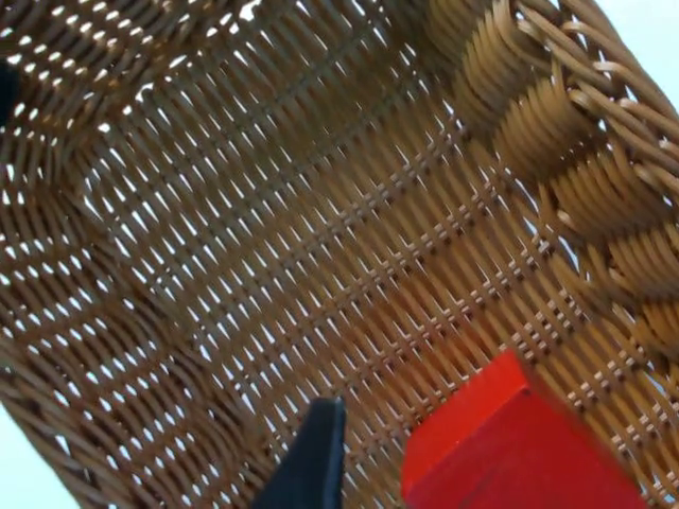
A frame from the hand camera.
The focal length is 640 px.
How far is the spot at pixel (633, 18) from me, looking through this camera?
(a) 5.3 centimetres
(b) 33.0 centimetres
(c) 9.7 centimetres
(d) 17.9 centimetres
b
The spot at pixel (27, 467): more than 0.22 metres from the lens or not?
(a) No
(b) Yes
b
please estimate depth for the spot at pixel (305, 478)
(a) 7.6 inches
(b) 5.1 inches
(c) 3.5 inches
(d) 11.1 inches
c
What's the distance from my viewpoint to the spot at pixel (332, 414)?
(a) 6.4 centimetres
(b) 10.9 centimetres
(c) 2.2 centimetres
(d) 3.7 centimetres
b
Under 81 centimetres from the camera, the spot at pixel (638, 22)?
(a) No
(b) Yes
b
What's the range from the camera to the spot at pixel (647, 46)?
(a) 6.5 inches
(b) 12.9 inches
b
